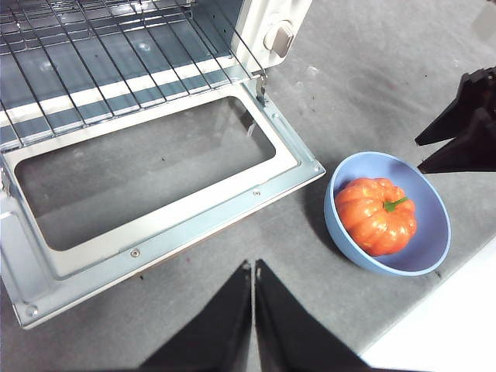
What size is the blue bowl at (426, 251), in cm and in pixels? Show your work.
True span ~ 13.4 cm
Opposite edges: (328, 186), (448, 247)
Apparent span = sqrt((448 - 328)**2 + (247 - 186)**2) = 135 px
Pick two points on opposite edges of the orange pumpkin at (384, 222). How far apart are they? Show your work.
True span ~ 8.1 cm
Opposite edges: (347, 184), (406, 244)
Apparent span = sqrt((406 - 347)**2 + (244 - 184)**2) = 84 px
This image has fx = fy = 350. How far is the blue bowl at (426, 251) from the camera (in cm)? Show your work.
Distance from the camera = focal length * true span / apparent span = 350 * 13.4 / 135 = 34.7 cm
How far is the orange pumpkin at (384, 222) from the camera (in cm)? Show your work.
Distance from the camera = focal length * true span / apparent span = 350 * 8.1 / 84 = 33.8 cm
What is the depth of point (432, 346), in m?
0.357
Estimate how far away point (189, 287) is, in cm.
31.5
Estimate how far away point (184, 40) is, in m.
0.425
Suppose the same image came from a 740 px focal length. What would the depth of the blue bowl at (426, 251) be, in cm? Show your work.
Distance from the camera = focal length * true span / apparent span = 740 * 13.4 / 135 = 73.5 cm
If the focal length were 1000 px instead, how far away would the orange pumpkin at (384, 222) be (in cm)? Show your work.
Distance from the camera = focal length * true span / apparent span = 1000 * 8.1 / 84 = 96.4 cm
